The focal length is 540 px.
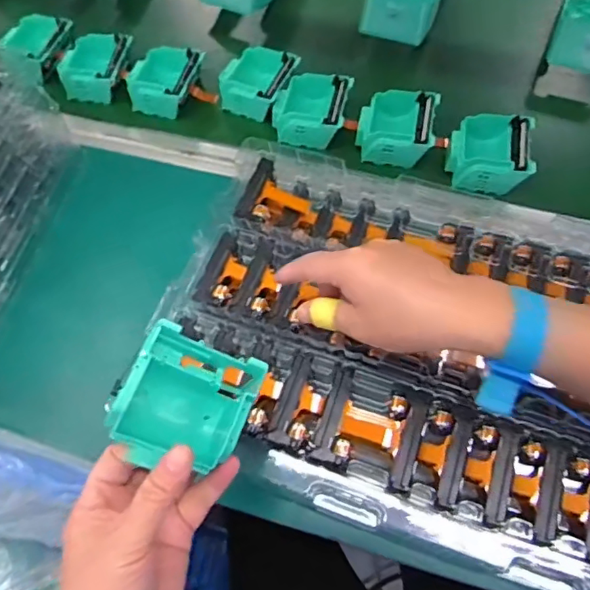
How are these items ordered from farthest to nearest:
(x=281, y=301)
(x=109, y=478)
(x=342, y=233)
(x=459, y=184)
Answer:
(x=459, y=184)
(x=342, y=233)
(x=281, y=301)
(x=109, y=478)

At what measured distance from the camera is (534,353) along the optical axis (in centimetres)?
30.6

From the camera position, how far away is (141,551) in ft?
0.96

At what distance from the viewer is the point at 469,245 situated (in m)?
0.47

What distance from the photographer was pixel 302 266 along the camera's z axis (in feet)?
1.23

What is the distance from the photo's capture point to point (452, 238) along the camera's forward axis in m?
0.47

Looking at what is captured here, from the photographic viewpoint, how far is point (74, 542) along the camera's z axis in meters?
0.30

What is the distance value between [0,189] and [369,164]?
357 millimetres

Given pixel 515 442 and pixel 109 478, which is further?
pixel 515 442

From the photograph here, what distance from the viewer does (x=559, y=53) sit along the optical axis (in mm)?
597

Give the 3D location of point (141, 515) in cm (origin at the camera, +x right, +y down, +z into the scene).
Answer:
(-8.1, 11.7, 29.4)

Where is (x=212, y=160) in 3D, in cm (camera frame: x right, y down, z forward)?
(-8.9, -14.5, 57.8)

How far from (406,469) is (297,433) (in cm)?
8.1

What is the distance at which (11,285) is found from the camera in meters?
0.54

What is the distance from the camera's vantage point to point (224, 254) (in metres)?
0.46

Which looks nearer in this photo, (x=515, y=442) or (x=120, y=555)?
(x=120, y=555)

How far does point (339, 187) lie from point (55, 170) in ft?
1.00

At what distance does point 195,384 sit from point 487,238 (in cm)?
28.6

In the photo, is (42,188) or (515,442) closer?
(515,442)

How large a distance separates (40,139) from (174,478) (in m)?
0.41

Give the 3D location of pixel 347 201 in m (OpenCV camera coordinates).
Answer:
(0.049, -0.087, 0.493)

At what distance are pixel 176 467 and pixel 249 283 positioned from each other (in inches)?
7.02

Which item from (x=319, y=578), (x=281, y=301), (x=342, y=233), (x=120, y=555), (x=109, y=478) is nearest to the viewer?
(x=120, y=555)
